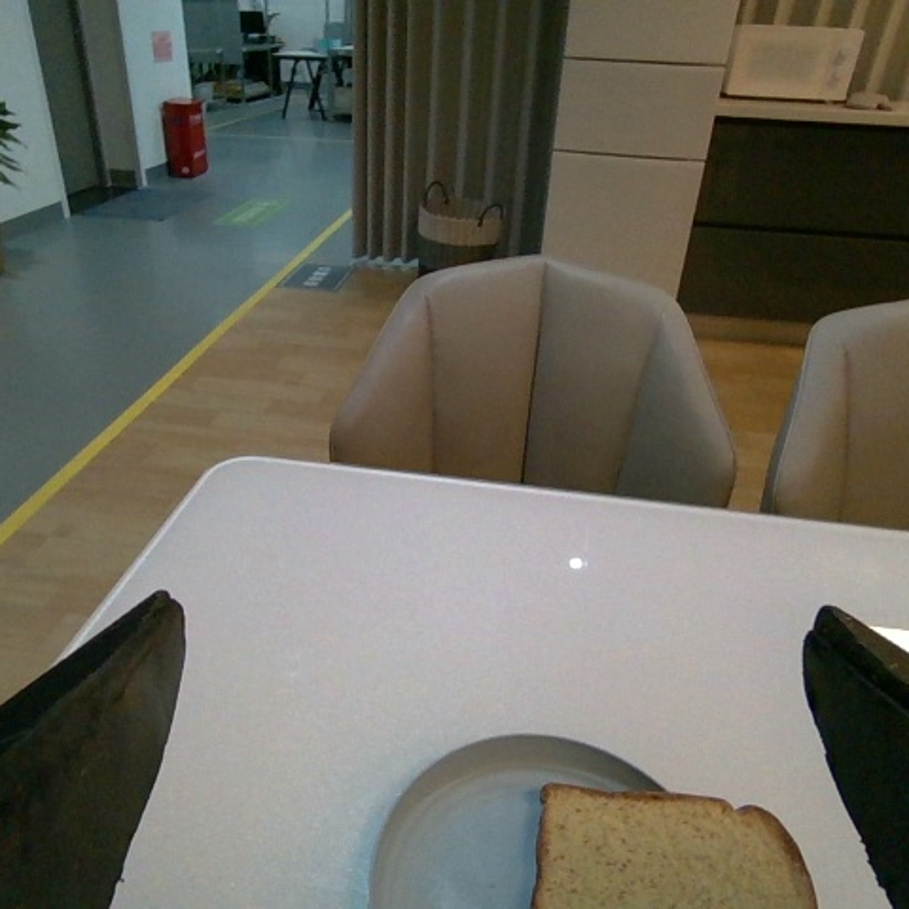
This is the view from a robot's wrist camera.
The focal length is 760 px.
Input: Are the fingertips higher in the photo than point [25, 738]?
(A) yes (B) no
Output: A
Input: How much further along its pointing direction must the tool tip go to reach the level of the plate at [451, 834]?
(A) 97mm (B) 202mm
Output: B
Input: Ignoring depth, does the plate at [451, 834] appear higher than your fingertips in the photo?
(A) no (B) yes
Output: A
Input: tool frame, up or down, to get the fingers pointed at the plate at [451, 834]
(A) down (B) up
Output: A
